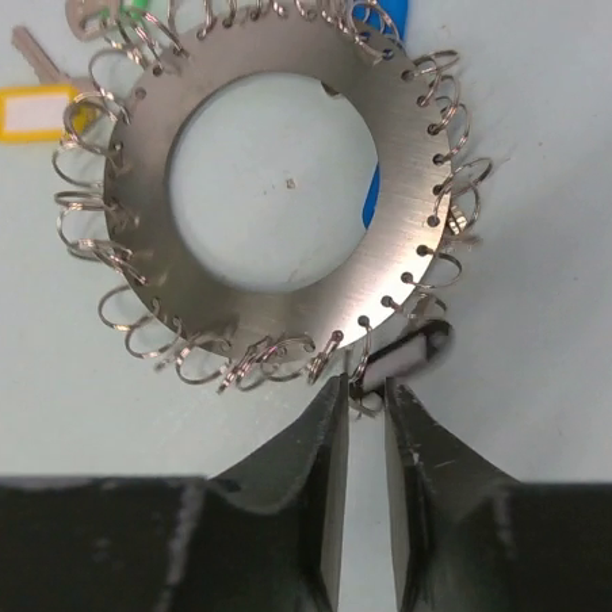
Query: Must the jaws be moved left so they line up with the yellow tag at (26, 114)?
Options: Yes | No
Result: Yes
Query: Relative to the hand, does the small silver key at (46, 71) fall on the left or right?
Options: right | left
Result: left
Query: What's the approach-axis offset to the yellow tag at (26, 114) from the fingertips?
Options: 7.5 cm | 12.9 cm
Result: 12.9 cm
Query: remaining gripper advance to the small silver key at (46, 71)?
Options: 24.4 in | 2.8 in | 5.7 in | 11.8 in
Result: 5.7 in
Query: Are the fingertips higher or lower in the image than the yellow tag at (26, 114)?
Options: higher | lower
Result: lower
